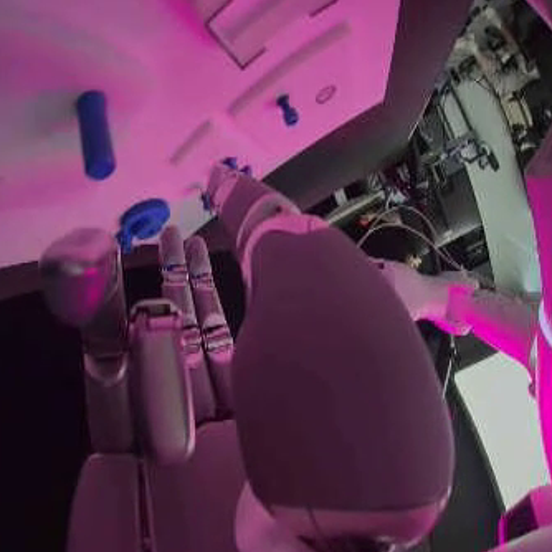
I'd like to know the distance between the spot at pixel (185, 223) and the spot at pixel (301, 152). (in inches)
7.9 inches
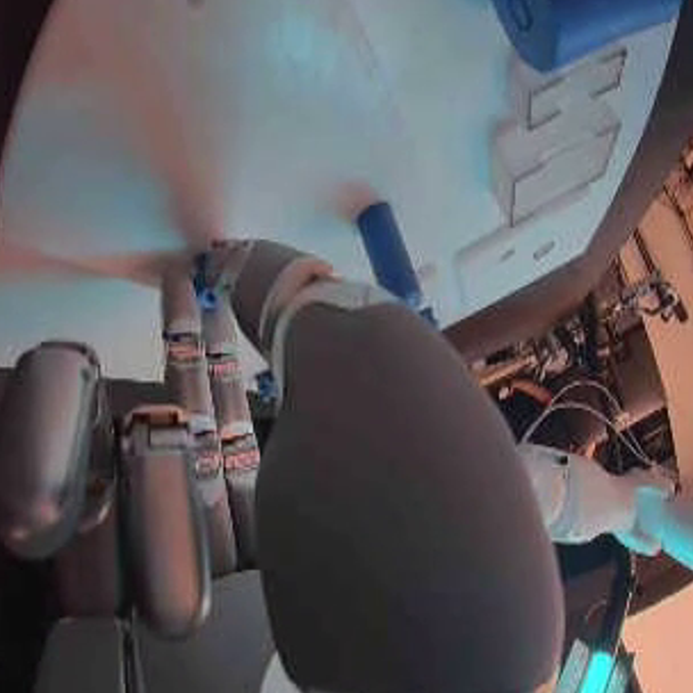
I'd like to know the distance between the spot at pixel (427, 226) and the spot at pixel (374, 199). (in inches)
1.8 inches
